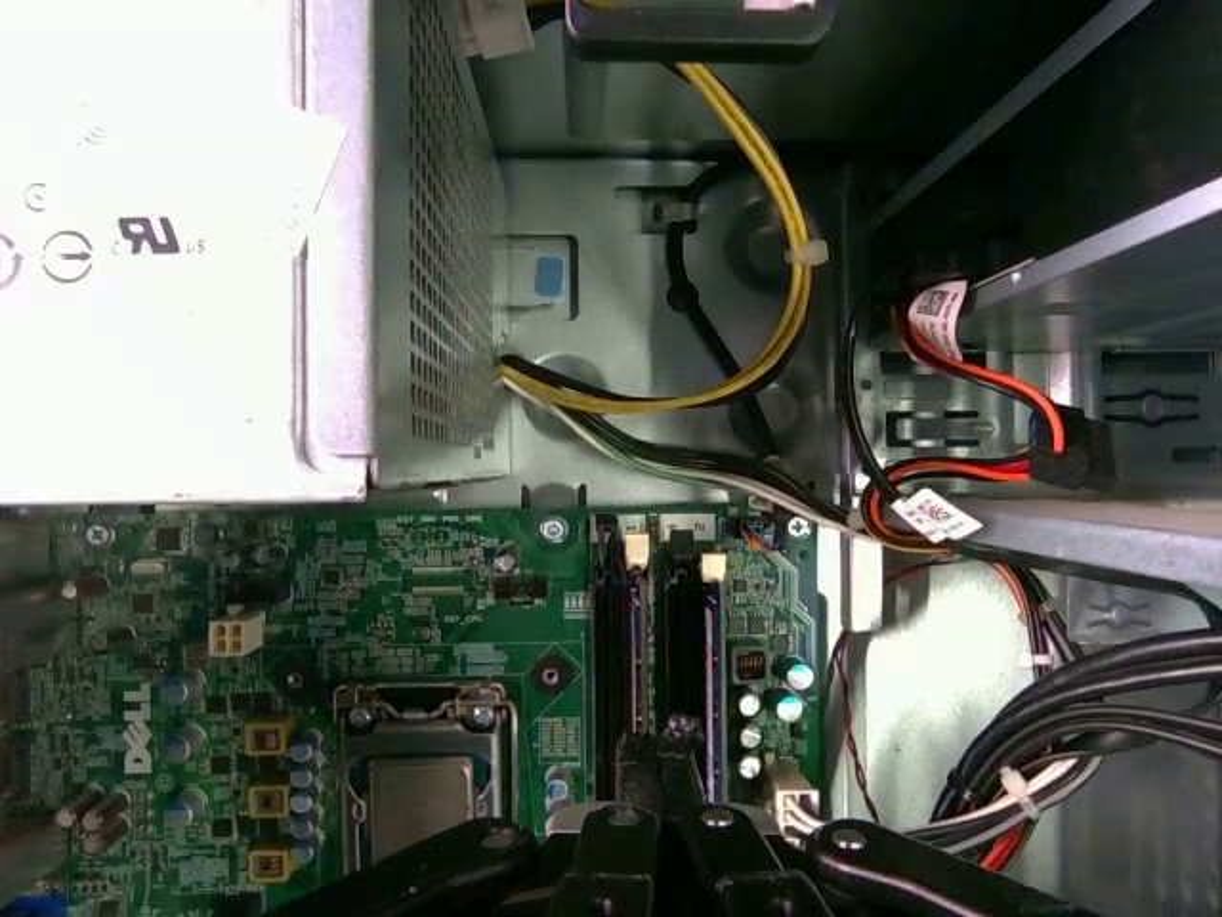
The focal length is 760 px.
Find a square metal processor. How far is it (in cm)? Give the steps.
Location: (422, 797)
Opposite edges: (369, 811), (474, 808)
Span in pixels = √((474 - 369)² + (811 - 808)²) = 105 px
Physical span ≈ 3.0 cm
Depth = focal length × physical span / span in pixels = 760 × 3.0 / 105 = 21.7 cm
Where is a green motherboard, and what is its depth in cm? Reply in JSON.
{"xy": [291, 692], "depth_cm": 22.2}
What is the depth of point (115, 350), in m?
0.08
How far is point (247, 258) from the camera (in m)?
0.08
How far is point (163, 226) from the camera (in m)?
0.08
